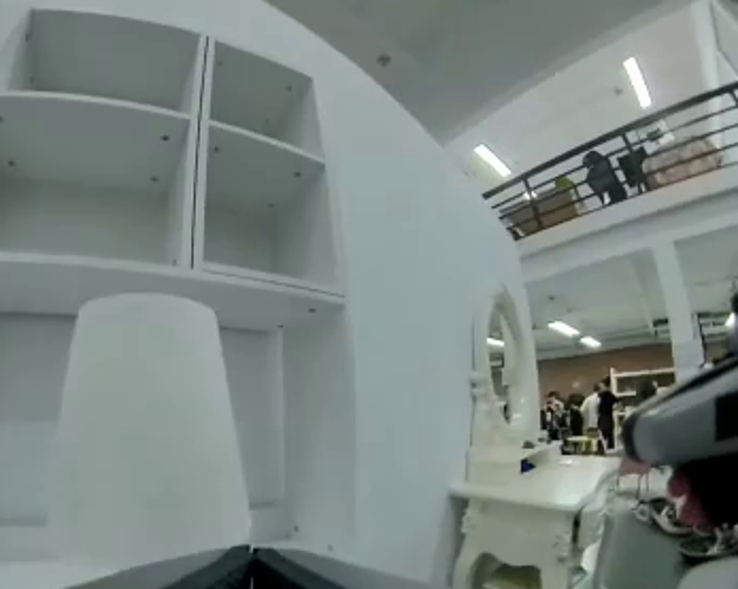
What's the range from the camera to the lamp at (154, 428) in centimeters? 14.7
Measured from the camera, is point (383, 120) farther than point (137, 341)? yes
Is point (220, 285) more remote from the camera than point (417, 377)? no
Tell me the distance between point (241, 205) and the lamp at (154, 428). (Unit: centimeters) 75.0
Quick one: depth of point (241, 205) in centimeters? 80.1
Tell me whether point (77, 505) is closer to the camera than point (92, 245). yes
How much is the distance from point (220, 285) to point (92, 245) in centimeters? 35.4
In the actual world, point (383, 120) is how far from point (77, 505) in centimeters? 166.7
